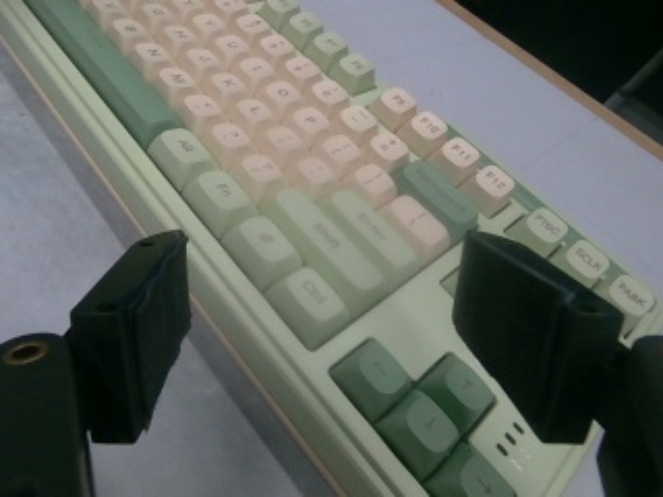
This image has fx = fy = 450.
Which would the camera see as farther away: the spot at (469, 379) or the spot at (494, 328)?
the spot at (469, 379)
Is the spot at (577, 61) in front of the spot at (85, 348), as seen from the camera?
no
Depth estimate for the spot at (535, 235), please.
18.4 centimetres
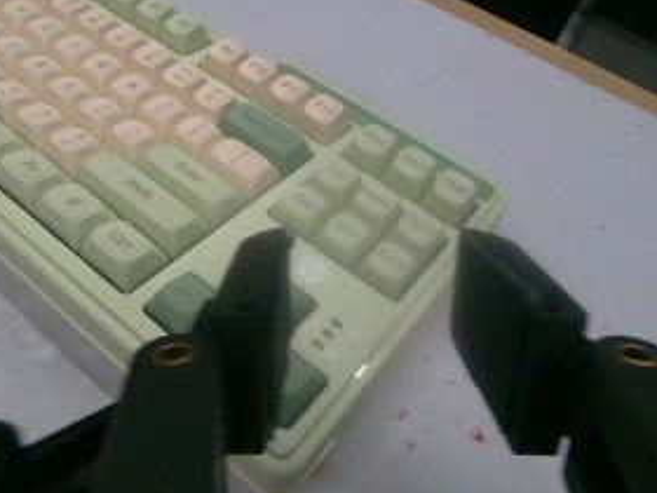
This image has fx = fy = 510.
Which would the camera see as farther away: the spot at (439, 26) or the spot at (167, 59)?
the spot at (439, 26)
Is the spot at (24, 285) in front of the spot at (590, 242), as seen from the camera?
yes
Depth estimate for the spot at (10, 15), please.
23.1 centimetres
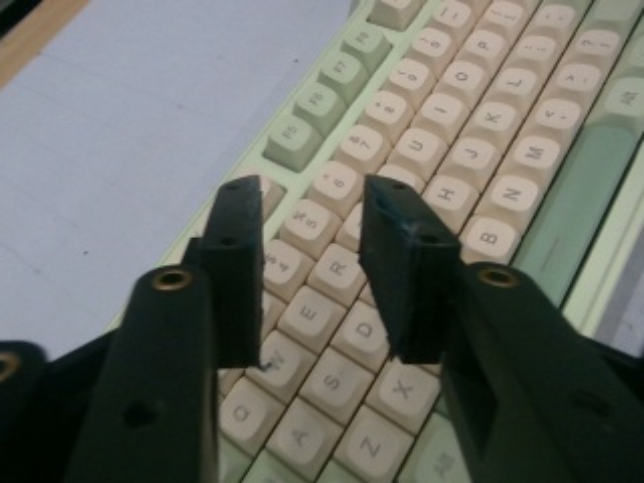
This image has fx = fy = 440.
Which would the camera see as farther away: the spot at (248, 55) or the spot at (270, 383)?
the spot at (248, 55)
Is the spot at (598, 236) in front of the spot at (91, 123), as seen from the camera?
yes
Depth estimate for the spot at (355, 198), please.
16.2 centimetres
